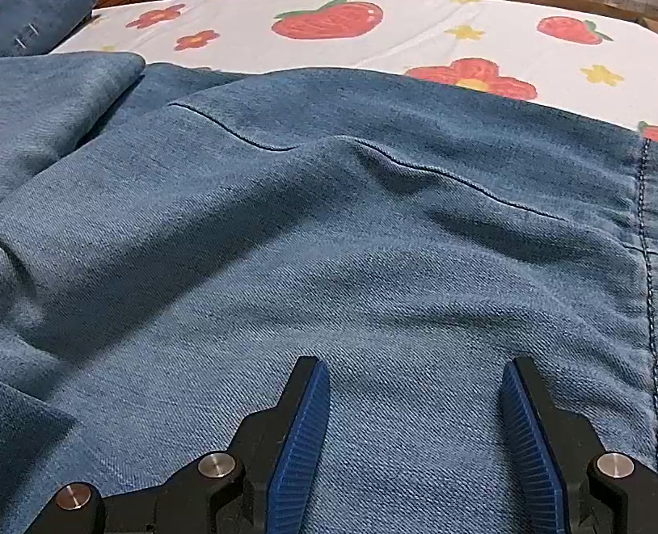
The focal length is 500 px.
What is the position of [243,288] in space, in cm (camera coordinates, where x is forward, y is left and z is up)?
(16.6, 2.8, -0.7)

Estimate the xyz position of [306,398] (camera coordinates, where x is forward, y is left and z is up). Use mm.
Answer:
(111, 5, -29)

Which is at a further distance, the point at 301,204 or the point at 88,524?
the point at 301,204

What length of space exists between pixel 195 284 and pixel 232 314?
1.8 centimetres

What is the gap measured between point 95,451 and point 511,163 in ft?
0.579

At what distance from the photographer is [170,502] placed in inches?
2.98

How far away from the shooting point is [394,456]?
123mm

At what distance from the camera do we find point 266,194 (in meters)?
0.173

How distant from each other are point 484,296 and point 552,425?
6.1 centimetres

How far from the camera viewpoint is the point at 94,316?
0.155 m

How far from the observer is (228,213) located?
16.9 centimetres

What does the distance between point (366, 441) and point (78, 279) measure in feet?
0.330

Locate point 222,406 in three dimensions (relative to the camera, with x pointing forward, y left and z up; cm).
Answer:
(13.9, 3.0, -3.9)

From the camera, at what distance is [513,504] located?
108mm

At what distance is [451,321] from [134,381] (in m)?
0.098

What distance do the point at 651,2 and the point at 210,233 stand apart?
6.744ft

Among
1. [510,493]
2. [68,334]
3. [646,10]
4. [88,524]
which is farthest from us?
[646,10]

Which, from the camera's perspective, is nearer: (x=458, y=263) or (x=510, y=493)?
(x=510, y=493)

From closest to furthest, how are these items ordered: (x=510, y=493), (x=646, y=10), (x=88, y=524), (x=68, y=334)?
(x=88, y=524) < (x=510, y=493) < (x=68, y=334) < (x=646, y=10)

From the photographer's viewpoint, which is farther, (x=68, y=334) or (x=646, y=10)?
(x=646, y=10)

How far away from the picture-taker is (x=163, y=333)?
0.161 m

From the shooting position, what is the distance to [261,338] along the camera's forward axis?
0.504ft

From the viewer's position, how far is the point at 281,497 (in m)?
0.084
